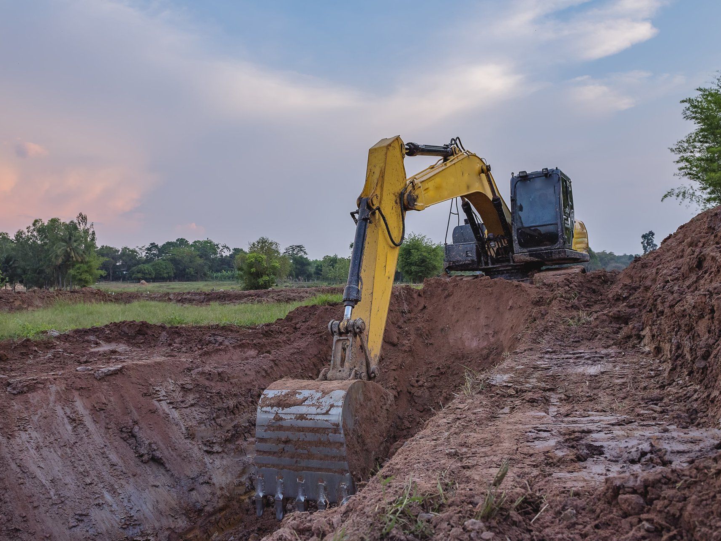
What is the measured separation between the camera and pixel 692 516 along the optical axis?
175 cm

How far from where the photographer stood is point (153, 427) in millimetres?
5909

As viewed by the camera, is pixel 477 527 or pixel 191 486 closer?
pixel 477 527

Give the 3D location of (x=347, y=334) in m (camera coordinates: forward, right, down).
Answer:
(4.70, -0.12, 0.58)

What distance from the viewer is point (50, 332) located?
9449 mm

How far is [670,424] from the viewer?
120 inches

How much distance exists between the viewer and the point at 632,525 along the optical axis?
1833 mm

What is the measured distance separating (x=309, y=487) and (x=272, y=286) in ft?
107

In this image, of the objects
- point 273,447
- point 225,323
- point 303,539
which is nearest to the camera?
point 303,539

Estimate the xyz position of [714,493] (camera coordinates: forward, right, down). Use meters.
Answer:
(1.79, 1.20, 0.75)

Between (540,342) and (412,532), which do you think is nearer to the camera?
(412,532)

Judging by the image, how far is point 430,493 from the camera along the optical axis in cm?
232

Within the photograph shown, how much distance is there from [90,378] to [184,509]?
1862 mm

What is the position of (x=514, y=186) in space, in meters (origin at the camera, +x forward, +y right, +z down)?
(9.16, 2.67, -1.46)

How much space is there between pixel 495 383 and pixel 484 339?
2.87m

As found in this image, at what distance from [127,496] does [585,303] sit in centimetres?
587

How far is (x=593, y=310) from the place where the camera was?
259 inches

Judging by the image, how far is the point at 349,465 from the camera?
13.2ft

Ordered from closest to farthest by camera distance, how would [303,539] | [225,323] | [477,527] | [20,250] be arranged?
[477,527], [303,539], [225,323], [20,250]

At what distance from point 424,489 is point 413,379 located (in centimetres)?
440

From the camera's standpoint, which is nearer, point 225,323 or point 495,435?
point 495,435

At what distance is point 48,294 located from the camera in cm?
1969

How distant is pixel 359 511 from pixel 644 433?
1715 millimetres
